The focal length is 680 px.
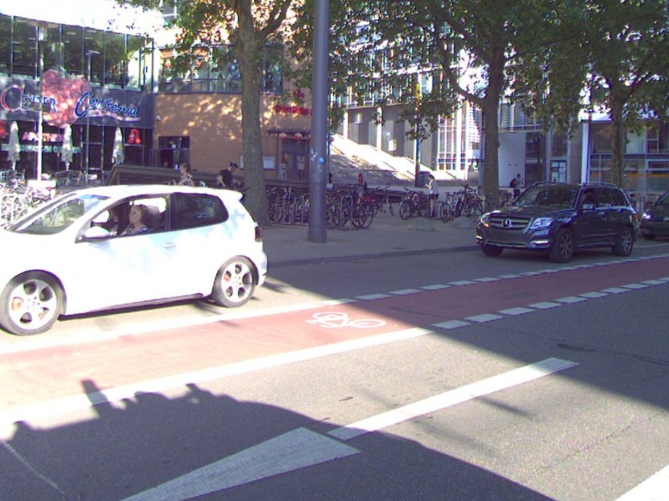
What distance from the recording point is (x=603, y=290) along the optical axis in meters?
10.4

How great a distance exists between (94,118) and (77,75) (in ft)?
9.19

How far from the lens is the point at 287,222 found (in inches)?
808

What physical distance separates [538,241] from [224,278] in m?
8.03

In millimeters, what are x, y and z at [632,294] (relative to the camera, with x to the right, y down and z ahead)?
(4049, 547, 10052)

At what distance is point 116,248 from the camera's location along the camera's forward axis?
23.4ft

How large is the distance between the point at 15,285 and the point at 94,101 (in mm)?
38633

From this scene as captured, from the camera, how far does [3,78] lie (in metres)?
37.6

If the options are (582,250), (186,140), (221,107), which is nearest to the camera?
(582,250)

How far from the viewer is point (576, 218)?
14565 millimetres

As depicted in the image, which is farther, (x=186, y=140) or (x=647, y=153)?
(x=647, y=153)

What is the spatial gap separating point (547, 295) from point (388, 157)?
64644mm

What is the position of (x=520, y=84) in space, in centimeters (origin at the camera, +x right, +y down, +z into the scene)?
(938, -816, 3542)

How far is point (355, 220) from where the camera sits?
75.8 feet

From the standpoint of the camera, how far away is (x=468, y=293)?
969cm

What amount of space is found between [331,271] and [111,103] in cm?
3536

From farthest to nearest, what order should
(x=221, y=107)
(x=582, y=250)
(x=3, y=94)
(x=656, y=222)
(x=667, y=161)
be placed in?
(x=667, y=161) → (x=221, y=107) → (x=3, y=94) → (x=656, y=222) → (x=582, y=250)

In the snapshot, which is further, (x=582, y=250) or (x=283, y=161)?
(x=283, y=161)

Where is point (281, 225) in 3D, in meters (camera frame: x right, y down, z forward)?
(-1.53, -0.69, 19.12)

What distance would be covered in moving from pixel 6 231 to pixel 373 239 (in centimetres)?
998

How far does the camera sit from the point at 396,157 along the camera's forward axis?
74718 millimetres

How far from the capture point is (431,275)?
451 inches
